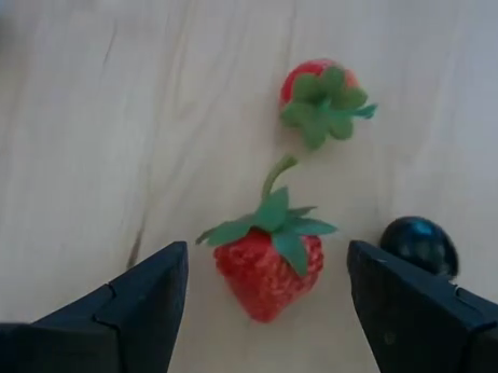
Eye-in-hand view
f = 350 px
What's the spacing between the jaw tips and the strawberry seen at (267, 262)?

1.2 centimeters.

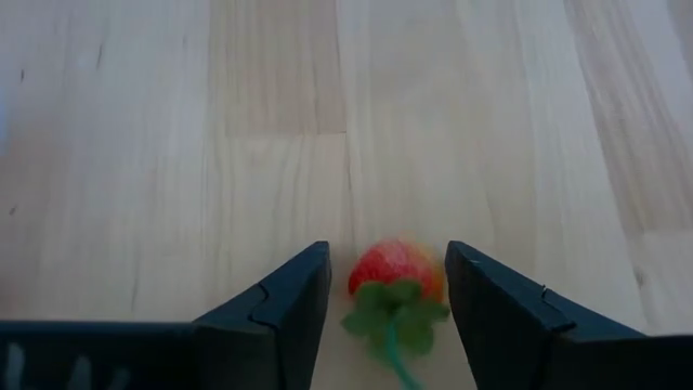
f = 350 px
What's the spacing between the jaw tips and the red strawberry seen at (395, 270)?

1.2 centimeters.

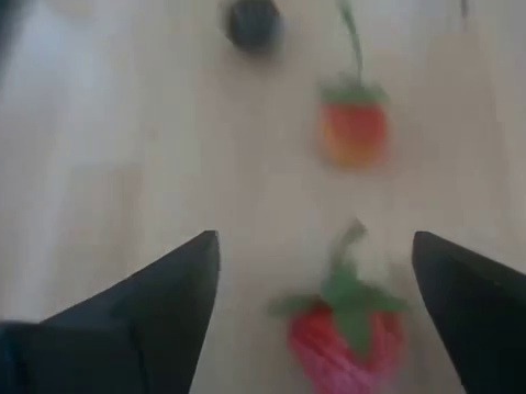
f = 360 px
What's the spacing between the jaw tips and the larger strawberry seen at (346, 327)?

2.2 centimeters.

